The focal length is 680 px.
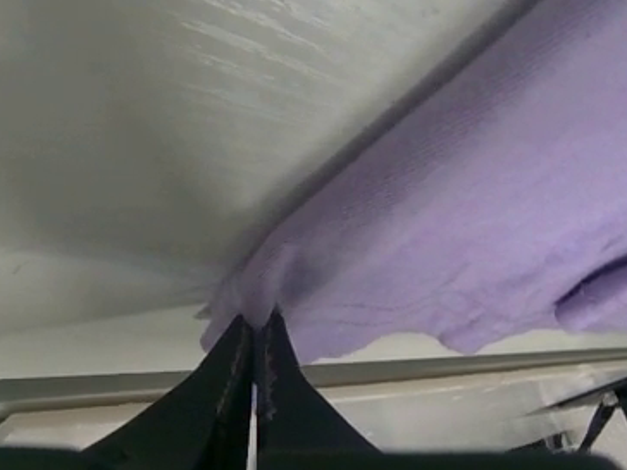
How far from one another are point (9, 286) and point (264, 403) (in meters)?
0.06

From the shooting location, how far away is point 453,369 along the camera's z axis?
0.942 ft

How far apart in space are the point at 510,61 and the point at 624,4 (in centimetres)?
1.6

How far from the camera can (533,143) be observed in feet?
0.40

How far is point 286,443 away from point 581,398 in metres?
0.47

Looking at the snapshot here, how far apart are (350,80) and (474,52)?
19 millimetres

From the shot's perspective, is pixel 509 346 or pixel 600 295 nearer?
pixel 600 295

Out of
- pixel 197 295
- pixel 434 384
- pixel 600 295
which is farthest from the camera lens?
pixel 434 384

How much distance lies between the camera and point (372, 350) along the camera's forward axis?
0.23m

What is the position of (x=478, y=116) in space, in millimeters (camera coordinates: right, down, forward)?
(26, -19, 109)

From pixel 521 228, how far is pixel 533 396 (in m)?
0.27

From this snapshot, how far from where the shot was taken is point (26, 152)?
9.0cm

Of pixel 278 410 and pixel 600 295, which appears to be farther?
pixel 600 295

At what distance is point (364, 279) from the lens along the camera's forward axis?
15.2 cm

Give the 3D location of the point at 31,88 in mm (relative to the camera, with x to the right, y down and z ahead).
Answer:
(-34, -18, 80)

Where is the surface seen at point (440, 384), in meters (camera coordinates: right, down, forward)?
(0.051, 0.061, 0.277)

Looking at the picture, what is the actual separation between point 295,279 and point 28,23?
8.0cm

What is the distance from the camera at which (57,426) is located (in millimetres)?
178

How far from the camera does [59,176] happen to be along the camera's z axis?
97 mm

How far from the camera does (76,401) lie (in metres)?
0.18

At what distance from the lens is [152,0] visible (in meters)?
0.07

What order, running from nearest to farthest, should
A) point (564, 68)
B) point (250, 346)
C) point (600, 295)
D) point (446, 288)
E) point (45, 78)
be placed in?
point (45, 78) < point (564, 68) < point (250, 346) < point (446, 288) < point (600, 295)
